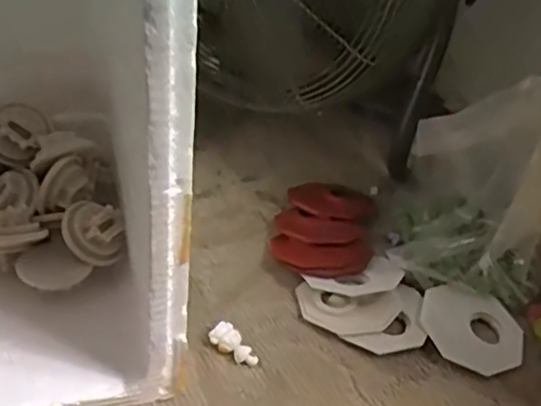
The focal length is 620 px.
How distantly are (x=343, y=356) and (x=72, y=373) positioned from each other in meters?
0.246

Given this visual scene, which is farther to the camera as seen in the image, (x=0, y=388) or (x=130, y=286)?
(x=130, y=286)

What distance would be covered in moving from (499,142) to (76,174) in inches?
16.43

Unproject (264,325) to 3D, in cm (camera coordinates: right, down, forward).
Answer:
(-0.6, 12.0, 61.1)

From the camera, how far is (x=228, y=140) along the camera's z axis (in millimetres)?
808

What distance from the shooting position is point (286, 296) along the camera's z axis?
0.643m

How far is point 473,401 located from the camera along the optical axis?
571mm

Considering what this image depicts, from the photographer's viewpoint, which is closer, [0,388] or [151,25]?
[151,25]

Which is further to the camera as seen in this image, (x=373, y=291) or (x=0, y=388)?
(x=373, y=291)

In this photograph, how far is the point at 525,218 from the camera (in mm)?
620

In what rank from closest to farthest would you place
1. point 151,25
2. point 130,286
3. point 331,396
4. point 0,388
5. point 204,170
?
point 151,25
point 0,388
point 331,396
point 130,286
point 204,170

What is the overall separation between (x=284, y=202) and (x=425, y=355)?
24.7cm

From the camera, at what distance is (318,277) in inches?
25.40

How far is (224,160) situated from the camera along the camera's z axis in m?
0.795

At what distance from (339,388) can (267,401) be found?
66mm

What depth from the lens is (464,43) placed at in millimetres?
713

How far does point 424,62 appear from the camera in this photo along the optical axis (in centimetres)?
71.4

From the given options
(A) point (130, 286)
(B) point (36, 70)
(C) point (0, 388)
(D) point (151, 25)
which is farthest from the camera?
(B) point (36, 70)

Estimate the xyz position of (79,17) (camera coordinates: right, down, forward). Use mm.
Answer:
(-174, -168, 564)

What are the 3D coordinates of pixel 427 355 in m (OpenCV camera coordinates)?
(0.149, 0.145, 0.595)

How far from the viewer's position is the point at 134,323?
0.618 m

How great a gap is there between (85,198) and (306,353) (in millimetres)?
264

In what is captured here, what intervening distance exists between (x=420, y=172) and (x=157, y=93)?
0.500 metres
